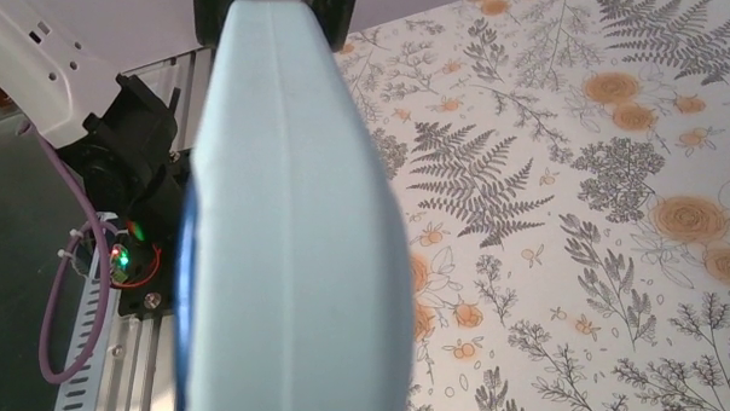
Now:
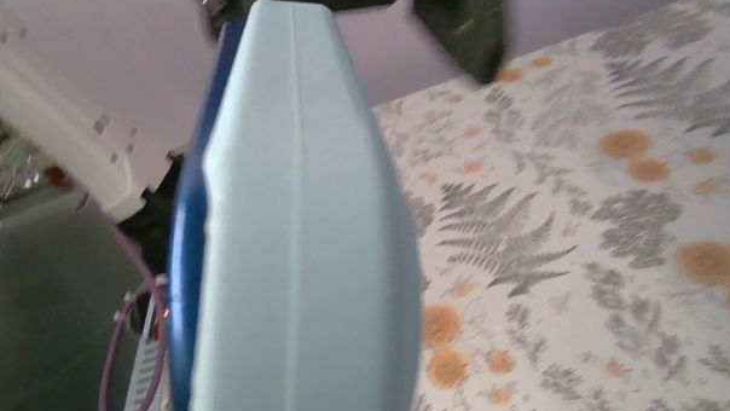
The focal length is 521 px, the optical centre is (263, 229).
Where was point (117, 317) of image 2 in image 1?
[61, 254]
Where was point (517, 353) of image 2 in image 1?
[486, 307]
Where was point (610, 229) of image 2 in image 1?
[590, 179]
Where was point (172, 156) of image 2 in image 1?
[122, 78]
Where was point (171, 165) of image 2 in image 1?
[120, 89]
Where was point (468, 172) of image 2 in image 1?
[445, 111]
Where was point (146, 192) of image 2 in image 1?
[90, 118]
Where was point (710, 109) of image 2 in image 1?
[702, 54]
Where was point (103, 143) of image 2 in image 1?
[41, 58]
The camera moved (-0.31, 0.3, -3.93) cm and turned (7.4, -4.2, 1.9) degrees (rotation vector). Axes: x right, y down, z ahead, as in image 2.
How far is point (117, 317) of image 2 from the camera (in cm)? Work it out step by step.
Match in image 1: (61, 254)
Lens distortion: small
Without the rotation = (61, 254) rotated by (-7.4, 4.2, -1.9) degrees = (103, 327)
Shift in x = 103 - 117 = -14 px
Pixels from centre = 103 - 263 = -160 px
Depth = (focal length · move right - pixels from centre · move ahead) / shift = (521 · (-0.31) - (-160) · (-3.93)) / (-14) = (-161.51 - 628.8) / (-14) = -790.31 / (-14) = 56.5 cm
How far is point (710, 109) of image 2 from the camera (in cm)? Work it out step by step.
Match in image 1: (702, 54)
Lens distortion: small
Without the rotation = (702, 54) rotated by (-7.4, 4.2, -1.9) degrees = (748, 102)
Shift in x = 748 - 710 = 38 px
Pixels from centre = 748 - 263 = 485 px
Depth = (focal length · move right - pixels from centre · move ahead) / shift = (521 · (-0.31) - 485 · (-3.93)) / 38 = (-161.51 - (-1906.05)) / 38 = 1744.54 / 38 = 45.9 cm
